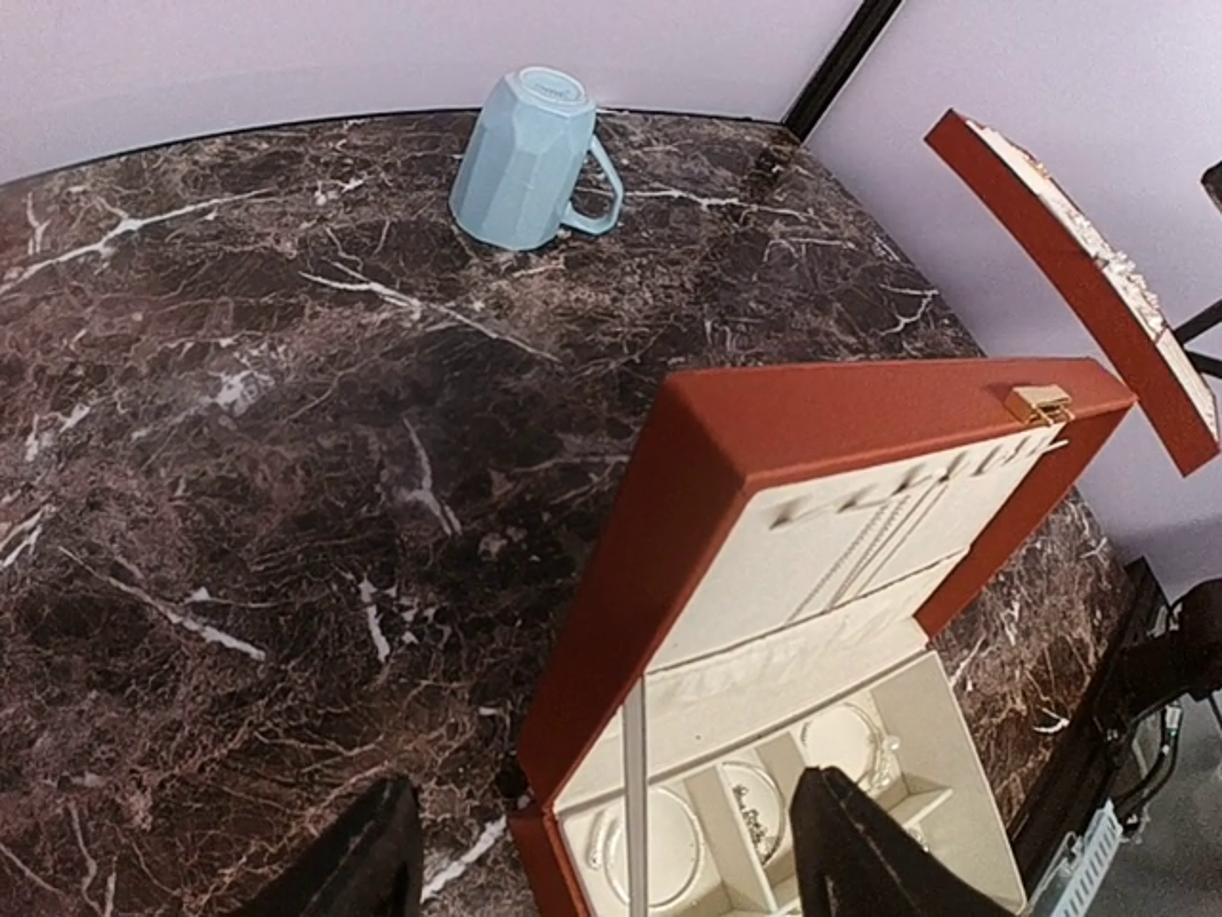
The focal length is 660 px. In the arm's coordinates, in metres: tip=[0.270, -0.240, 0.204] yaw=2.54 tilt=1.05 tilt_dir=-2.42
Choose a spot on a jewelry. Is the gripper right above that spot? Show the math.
Jewelry: at (757, 793)
Where the gripper would land: (434, 826)
Error right in the image ~ 0.160 m
Error up in the image ~ 0.016 m
Image right, in the arm's axes = (cos(yaw), sin(yaw)) = (cos(2.54), sin(2.54)) = (-0.824, 0.566)
Image up, in the arm's axes = (-sin(yaw), cos(yaw)) = (-0.566, -0.824)
Move = error right * image right + error up * image up = 0.160 * (-0.824, 0.566) + 0.016 * (-0.566, -0.824) = (-0.141, 0.077) m
Goal = tip + move = (0.270, -0.240) + (-0.141, 0.077) = (0.129, -0.163) m
Distance to move = sqrt((-0.141)**2 + 0.077**2) = 0.161 m
Lined up (within 0.02 m)? 0.161 >= 0.02, so no
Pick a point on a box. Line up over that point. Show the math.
Box: at (812, 514)
Where the gripper would land: (434, 826)
Error right in the image ~ 0.066 m
Error up in the image ~ 0.073 m
Image right, in the arm's axes = (cos(yaw), sin(yaw)) = (cos(2.54), sin(2.54)) = (-0.824, 0.566)
Image up, in the arm's axes = (-sin(yaw), cos(yaw)) = (-0.566, -0.824)
Move = error right * image right + error up * image up = 0.066 * (-0.824, 0.566) + 0.073 * (-0.566, -0.824) = (-0.096, -0.023) m
Goal = tip + move = (0.270, -0.240) + (-0.096, -0.023) = (0.174, -0.263) m
Distance to move = sqrt((-0.096)**2 + (-0.023)**2) = 0.099 m
Already lined up (within 0.02 m)? 0.099 >= 0.02, so no
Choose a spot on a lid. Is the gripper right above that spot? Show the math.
Lid: at (766, 545)
Where the gripper would land: (434, 826)
Error right in the image ~ 0.057 m
Error up in the image ~ 0.067 m
Image right, in the arm's axes = (cos(yaw), sin(yaw)) = (cos(2.54), sin(2.54)) = (-0.824, 0.566)
Image up, in the arm's axes = (-sin(yaw), cos(yaw)) = (-0.566, -0.824)
Move = error right * image right + error up * image up = 0.057 * (-0.824, 0.566) + 0.067 * (-0.566, -0.824) = (-0.085, -0.023) m
Goal = tip + move = (0.270, -0.240) + (-0.085, -0.023) = (0.185, -0.263) m
Distance to move = sqrt((-0.085)**2 + (-0.023)**2) = 0.088 m
Lined up (within 0.02 m)? 0.088 >= 0.02, so no
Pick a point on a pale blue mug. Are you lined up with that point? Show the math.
Pale blue mug: at (531, 138)
Where the gripper would land: (434, 826)
Error right in the image ~ -0.002 m
Error up in the image ~ 0.359 m
Image right, in the arm's axes = (cos(yaw), sin(yaw)) = (cos(2.54), sin(2.54)) = (-0.824, 0.566)
Image up, in the arm's axes = (-sin(yaw), cos(yaw)) = (-0.566, -0.824)
Move = error right * image right + error up * image up = -0.002 * (-0.824, 0.566) + 0.359 * (-0.566, -0.824) = (-0.202, -0.297) m
Goal = tip + move = (0.270, -0.240) + (-0.202, -0.297) = (0.068, -0.537) m
Distance to move = sqrt((-0.202)**2 + (-0.297)**2) = 0.359 m
Lined up (within 0.02 m)? 0.359 >= 0.02, so no
